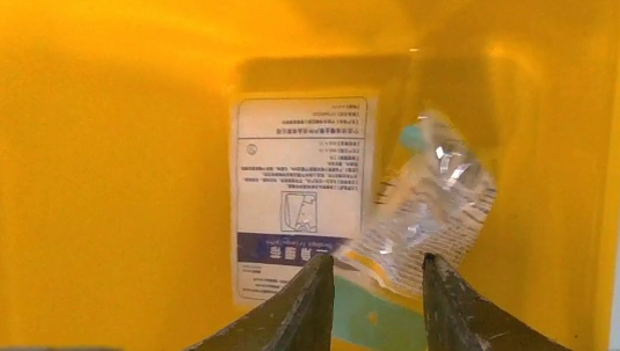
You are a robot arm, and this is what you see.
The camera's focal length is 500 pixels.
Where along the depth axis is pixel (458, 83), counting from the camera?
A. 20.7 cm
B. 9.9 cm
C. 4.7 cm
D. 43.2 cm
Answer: A.
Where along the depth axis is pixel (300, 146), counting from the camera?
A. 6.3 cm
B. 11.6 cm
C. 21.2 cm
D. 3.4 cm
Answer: C.
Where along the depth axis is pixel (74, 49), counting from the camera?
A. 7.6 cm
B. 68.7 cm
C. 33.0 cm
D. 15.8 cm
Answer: D.
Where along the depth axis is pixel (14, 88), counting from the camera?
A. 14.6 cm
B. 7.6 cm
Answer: A.
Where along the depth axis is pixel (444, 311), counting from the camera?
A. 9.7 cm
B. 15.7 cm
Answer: A.
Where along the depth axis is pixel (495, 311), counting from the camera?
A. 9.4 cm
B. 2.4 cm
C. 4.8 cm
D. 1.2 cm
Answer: A.
